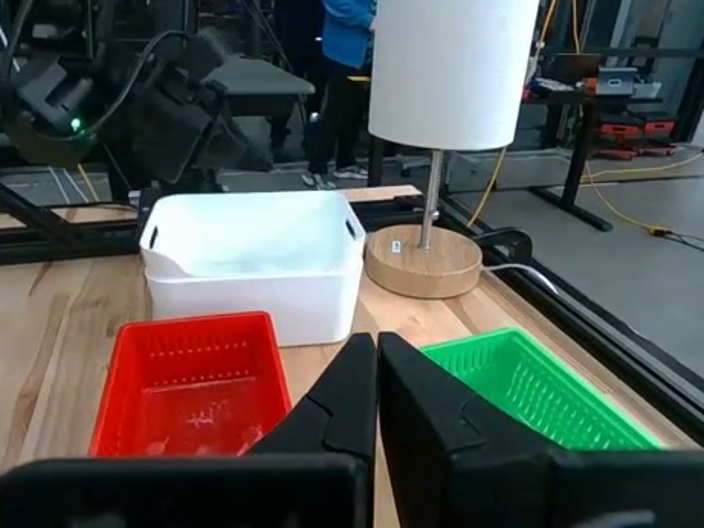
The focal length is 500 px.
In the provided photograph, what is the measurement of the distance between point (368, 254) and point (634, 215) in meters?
3.333

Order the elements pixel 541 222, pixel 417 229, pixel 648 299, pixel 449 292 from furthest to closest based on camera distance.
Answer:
pixel 541 222 > pixel 648 299 > pixel 417 229 > pixel 449 292

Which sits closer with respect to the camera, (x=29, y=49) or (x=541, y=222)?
(x=29, y=49)

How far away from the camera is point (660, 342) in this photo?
2.092m

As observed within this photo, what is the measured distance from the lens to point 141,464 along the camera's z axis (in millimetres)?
34

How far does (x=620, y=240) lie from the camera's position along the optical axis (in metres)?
3.029

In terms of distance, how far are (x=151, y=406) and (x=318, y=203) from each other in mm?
275

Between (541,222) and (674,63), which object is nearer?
(541,222)

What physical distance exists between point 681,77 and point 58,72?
233.52 inches

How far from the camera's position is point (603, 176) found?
13.549ft

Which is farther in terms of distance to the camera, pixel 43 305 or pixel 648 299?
pixel 648 299

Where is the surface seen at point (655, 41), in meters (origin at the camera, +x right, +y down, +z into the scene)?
(2.781, -2.039, 4.628)

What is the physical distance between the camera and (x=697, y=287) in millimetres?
2537

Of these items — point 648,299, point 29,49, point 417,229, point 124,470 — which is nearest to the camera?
point 124,470

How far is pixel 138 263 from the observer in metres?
0.608

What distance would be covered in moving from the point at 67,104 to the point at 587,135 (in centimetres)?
345.5

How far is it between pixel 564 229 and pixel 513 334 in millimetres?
3006

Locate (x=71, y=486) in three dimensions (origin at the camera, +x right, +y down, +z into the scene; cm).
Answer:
(-2.0, 1.6, 3.4)

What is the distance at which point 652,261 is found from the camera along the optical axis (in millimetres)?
2788

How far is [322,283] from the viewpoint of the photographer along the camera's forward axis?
436 millimetres

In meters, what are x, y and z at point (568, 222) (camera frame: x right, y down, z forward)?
(1.409, -0.273, 3.277)

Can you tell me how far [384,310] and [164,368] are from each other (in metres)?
0.242

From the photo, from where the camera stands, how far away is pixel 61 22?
366mm
